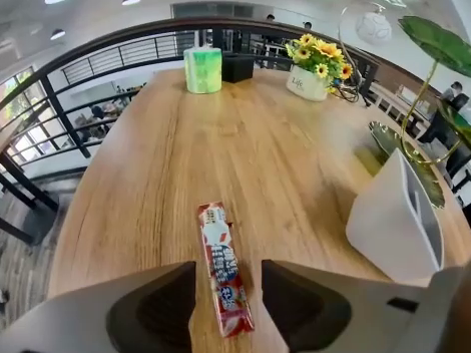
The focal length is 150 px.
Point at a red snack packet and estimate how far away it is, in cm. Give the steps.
Position in the image: (223, 260)
Opposite edges: (209, 272), (237, 265)
Size in pixels = √((237 - 209)² + (272 - 265)²) = 29 px
Real size ≈ 2.4 cm
Depth = focal length × real size / size in pixels = 150 × 2.4 / 29 = 12.4 cm
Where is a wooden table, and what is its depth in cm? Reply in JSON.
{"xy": [303, 165], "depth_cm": 20.8}
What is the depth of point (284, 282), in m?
0.069
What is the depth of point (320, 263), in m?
0.130
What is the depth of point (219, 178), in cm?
19.0
